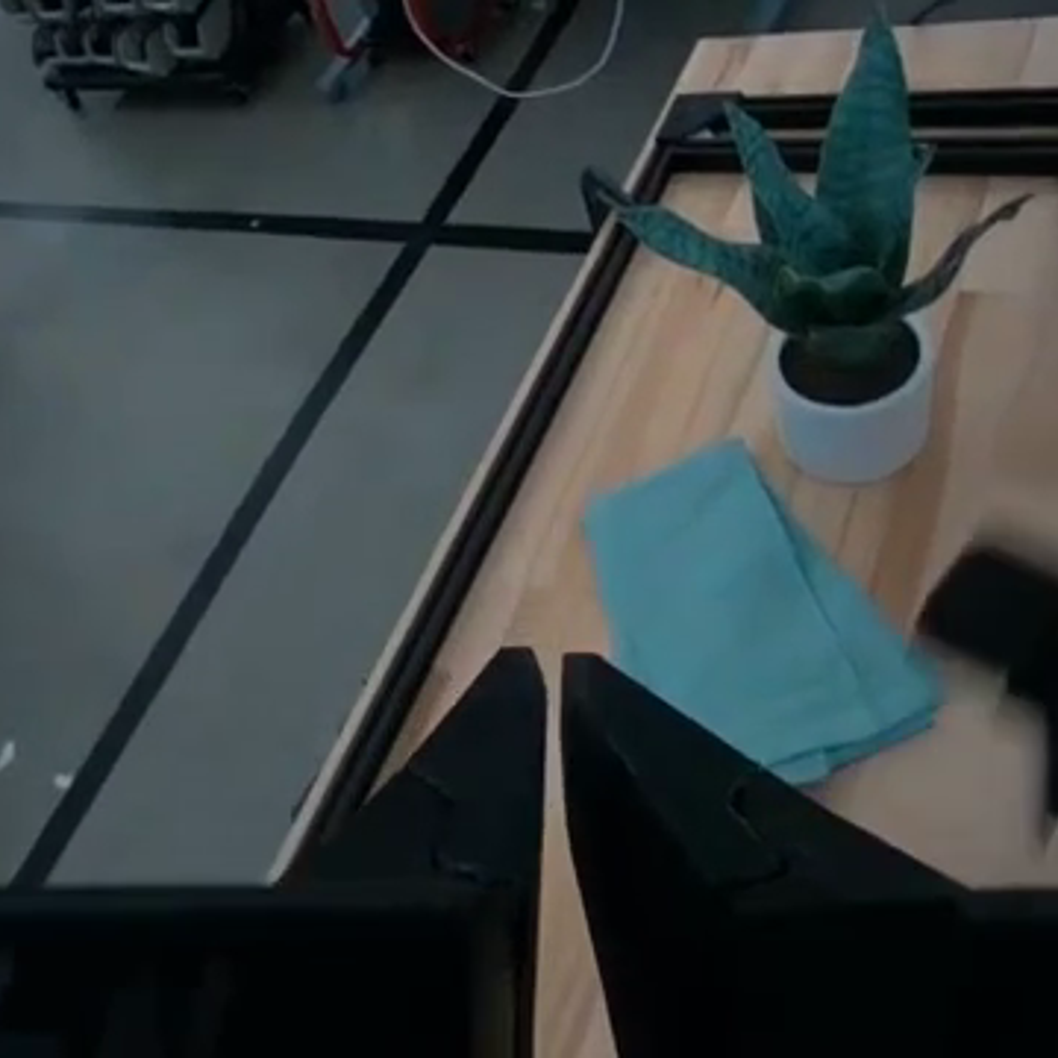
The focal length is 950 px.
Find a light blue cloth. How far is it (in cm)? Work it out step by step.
Position in the image: (759, 642)
Endpoints: (623, 488), (855, 760)
Size in the image = √((855 − 623)² + (760 − 488)²) = 358 px
Actual size ≈ 23.0 cm
Depth = focal length × actual size / size in the image = 950 × 23.0 / 358 = 61.0 cm
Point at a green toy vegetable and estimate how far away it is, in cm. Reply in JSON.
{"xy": [824, 283], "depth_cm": 47.4}
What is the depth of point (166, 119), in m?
3.093
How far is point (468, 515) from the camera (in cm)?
68.7
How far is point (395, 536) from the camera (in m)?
1.825
